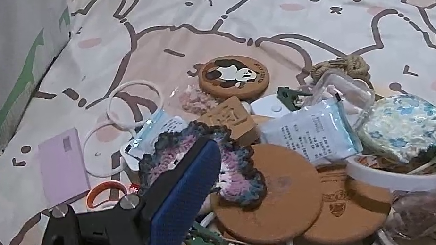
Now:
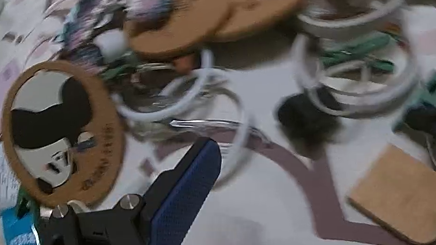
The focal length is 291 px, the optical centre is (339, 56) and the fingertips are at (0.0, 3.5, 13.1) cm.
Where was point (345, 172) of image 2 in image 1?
out of view
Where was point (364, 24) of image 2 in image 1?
out of view
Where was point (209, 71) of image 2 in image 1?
out of view
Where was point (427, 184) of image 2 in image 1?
out of view
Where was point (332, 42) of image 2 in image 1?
out of view
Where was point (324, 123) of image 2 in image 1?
out of view
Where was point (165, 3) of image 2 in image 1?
[256, 188]
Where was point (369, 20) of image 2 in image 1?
out of view
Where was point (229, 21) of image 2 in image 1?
[316, 224]
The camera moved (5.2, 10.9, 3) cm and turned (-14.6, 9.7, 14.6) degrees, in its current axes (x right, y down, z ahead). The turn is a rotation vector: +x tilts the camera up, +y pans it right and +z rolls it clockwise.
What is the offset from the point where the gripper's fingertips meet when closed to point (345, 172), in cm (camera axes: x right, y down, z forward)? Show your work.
Match in image 1: out of view, so can't triangulate
Estimated depth ≈ 15.5 cm
Right of the camera ≈ 0.3 cm
Down from the camera ≈ 6.5 cm
From the fingertips = (right, down, depth) − fingertips = (0.3, 6.5, 15.5) − (0.0, 3.5, 13.1) = (0.3, 3.0, 2.4) cm
Would the fingertips close on that exact spot? no
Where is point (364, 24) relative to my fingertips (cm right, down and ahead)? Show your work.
Match in image 1: out of view, so can't triangulate
Estimated depth ≈ 19.1 cm
Right of the camera = (x − centre x) × depth / focal length = (364 − 339) × 19.1 / 291 = 1.6 cm
Down from the camera = (y − centre y) × depth / focal length = (24 − 56) × 19.1 / 291 = -2.1 cm
From the fingertips = (right, down, depth) − fingertips = (1.6, -2.1, 19.1) − (0.0, 3.5, 13.1) = (1.6, -5.6, 6.0) cm
Would the fingertips close on that exact spot? no
